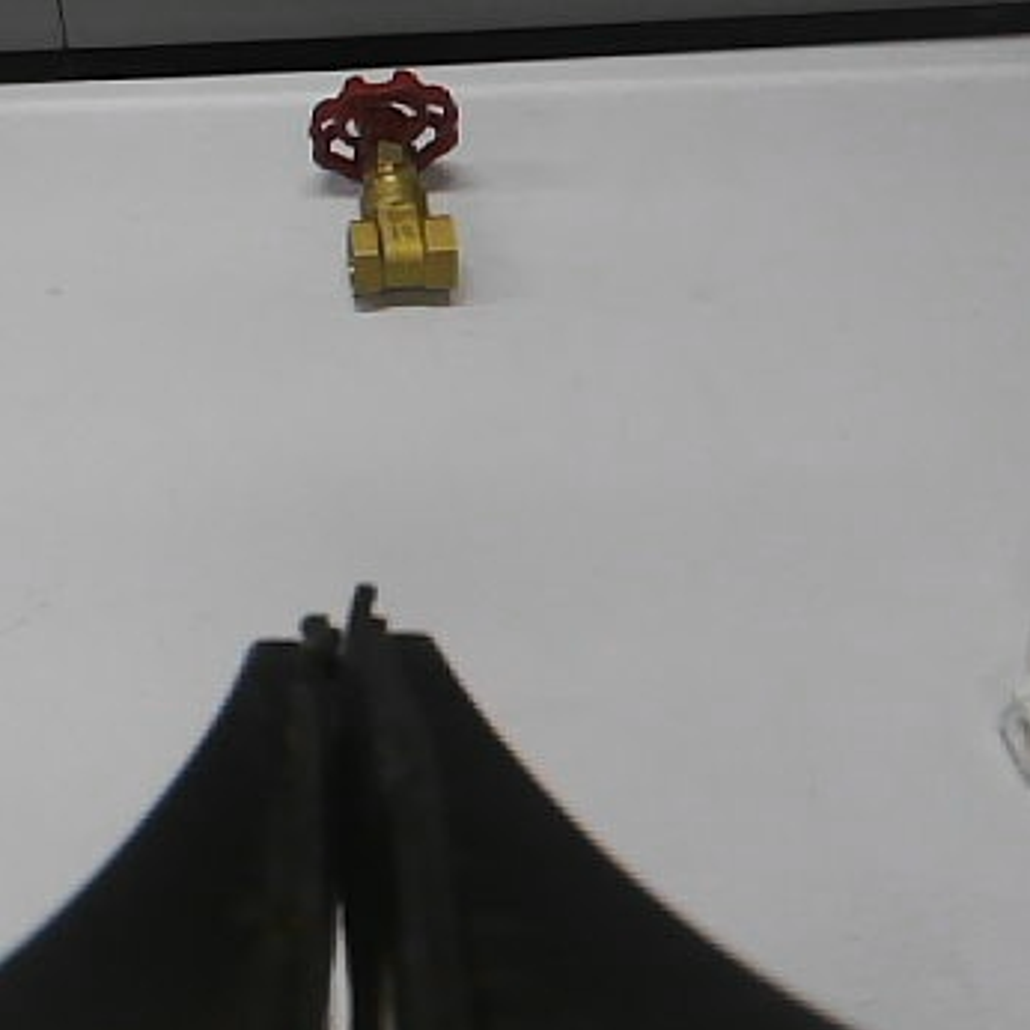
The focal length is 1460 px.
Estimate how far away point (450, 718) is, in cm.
10.7
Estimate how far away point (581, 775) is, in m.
0.365
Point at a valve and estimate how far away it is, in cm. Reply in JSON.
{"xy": [379, 135], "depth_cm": 49.2}
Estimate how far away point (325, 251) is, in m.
0.495
